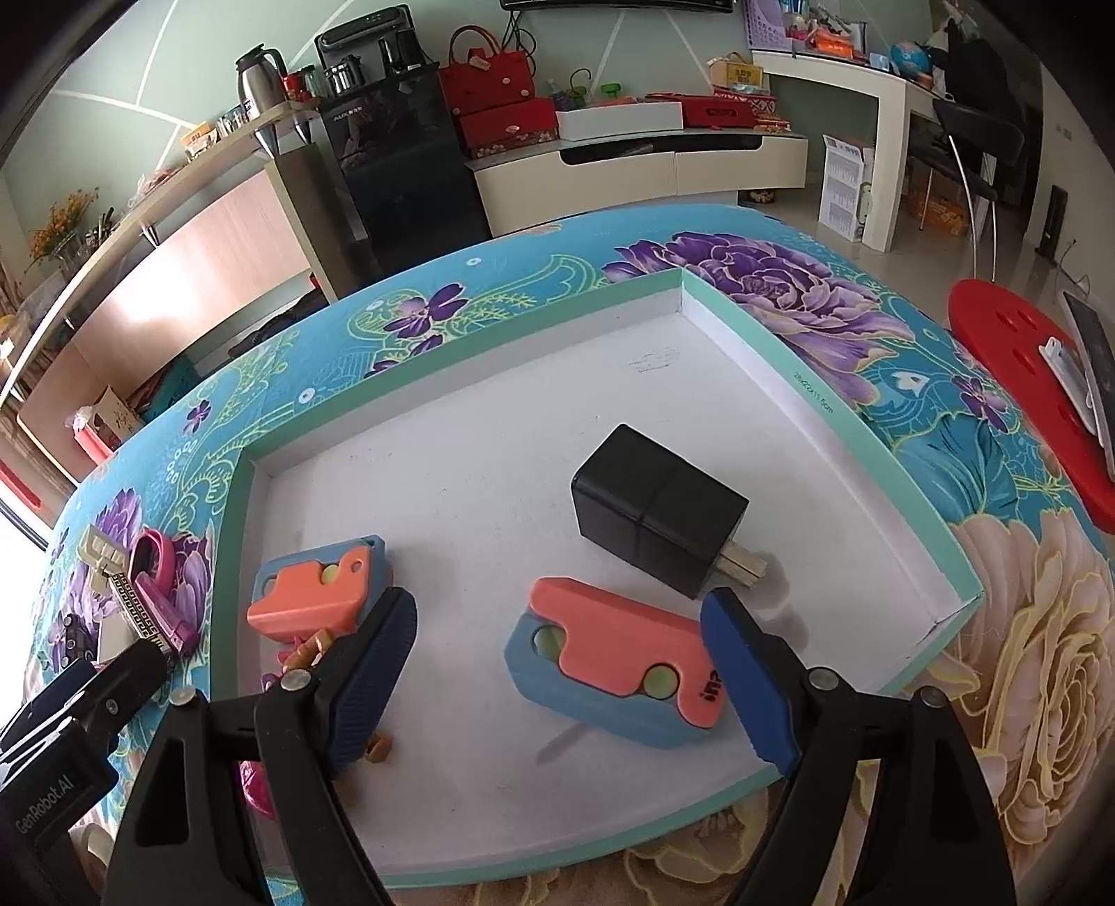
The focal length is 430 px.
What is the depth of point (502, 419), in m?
0.211
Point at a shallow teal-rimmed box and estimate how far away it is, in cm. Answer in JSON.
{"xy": [899, 474], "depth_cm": 12.2}
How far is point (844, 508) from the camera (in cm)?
14.7
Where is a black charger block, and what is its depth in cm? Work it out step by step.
Location: (655, 516)
Opposite edges: (580, 466), (721, 549)
Apparent span = √((721 − 580)² + (549 − 466)²) = 164 px
Physical span ≈ 4.9 cm
Distance = focal length × physical span / apparent span = 430 × 4.9 / 164 = 12.8 cm
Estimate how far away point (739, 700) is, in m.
0.081
